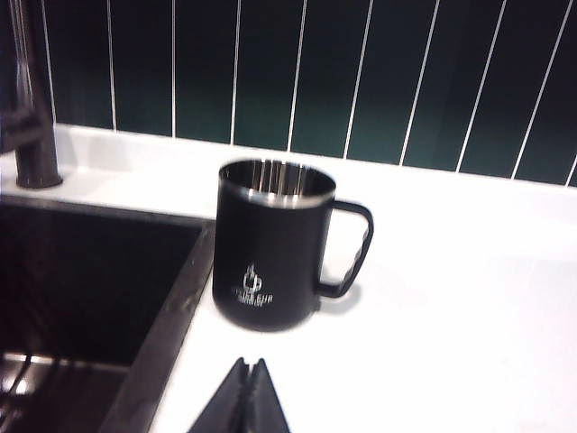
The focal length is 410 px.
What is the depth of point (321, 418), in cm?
24.0
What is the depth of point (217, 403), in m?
0.082
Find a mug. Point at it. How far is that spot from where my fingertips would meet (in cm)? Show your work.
Where the fingertips would meet: at (255, 375), depth ≈ 9.6 cm
Mug: at (275, 207), depth ≈ 25.6 cm
Ahead = object depth - fingertip depth = 25.6 - 9.6 = 16.0 cm
Right of the fingertips ≈ -0.3 cm
Down from the fingertips ≈ -4.2 cm
Distance = √(ahead² + right² + down²) = √(16.0² + (-0.3)² + (-4.2)²) = 16.5 cm
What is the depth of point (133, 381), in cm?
24.3
